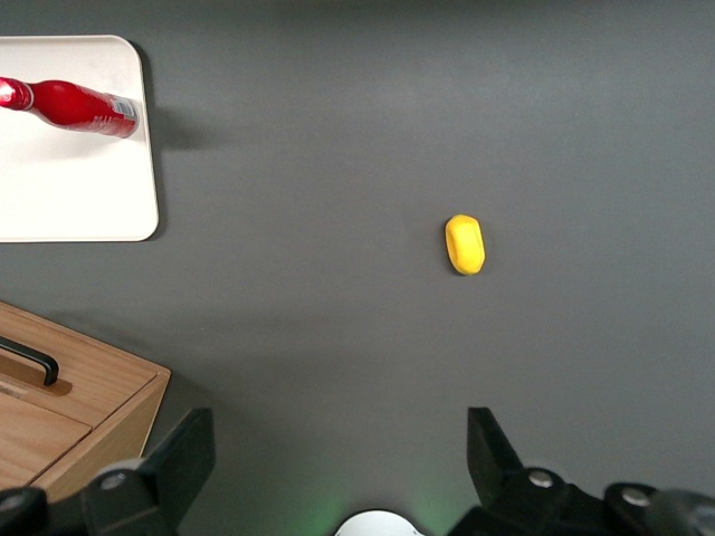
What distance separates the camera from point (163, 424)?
67.4 cm

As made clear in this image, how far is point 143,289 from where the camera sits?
626mm

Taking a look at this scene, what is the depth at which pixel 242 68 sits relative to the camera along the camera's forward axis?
1.835 feet

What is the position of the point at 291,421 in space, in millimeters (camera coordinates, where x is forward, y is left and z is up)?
(669, 112, -239)

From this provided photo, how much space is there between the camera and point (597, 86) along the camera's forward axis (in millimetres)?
558

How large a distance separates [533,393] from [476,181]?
1.095 ft

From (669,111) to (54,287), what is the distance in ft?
2.93

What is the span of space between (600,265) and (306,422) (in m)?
0.49

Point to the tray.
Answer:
[67,201]

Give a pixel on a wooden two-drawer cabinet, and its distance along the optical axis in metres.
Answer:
[67, 414], 0.490 metres

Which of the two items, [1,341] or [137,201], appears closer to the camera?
[1,341]

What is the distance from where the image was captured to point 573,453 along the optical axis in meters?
0.67

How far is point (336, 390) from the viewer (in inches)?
25.83

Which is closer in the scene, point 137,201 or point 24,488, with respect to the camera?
point 24,488

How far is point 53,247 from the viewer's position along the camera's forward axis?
24.19 inches

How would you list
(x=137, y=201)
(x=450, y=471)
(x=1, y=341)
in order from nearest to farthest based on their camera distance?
1. (x=1, y=341)
2. (x=137, y=201)
3. (x=450, y=471)

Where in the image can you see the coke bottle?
(73, 106)

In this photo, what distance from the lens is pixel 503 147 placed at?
1.890 ft

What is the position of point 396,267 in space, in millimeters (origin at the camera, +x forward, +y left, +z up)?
(614, -47, 1)

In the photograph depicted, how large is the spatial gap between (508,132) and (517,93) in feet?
0.16
